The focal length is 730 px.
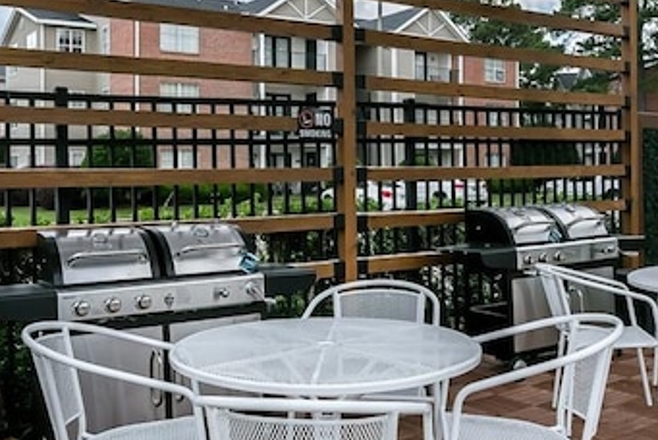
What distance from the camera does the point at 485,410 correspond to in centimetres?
402

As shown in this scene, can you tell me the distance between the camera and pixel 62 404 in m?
2.34

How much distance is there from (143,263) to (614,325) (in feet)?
6.31

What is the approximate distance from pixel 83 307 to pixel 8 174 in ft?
2.45

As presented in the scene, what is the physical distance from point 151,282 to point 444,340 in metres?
1.40

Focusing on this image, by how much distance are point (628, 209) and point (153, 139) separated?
157 inches

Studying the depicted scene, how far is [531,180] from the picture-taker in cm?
569

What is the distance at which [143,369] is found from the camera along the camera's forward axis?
3.25 metres

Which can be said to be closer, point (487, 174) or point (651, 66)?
point (487, 174)

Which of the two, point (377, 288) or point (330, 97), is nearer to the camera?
point (377, 288)

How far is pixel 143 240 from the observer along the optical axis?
329 cm

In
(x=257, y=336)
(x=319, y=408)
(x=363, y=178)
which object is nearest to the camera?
(x=319, y=408)

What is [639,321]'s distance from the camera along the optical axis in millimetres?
5559

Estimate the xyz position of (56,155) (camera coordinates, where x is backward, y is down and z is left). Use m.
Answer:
(-3.56, -0.32, 1.34)

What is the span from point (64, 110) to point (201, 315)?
3.89 feet

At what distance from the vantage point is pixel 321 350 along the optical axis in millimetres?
2340

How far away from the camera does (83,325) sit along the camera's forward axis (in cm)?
275

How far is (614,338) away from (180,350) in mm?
1302

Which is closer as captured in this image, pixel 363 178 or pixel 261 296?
pixel 261 296

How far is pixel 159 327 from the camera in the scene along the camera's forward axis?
10.6 feet

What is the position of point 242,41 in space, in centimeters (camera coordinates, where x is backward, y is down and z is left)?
(-1023, -254, 124)

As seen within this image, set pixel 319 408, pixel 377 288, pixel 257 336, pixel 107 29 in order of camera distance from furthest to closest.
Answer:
pixel 107 29 → pixel 377 288 → pixel 257 336 → pixel 319 408

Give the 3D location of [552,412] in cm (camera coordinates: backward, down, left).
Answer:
(-395, 100, -117)
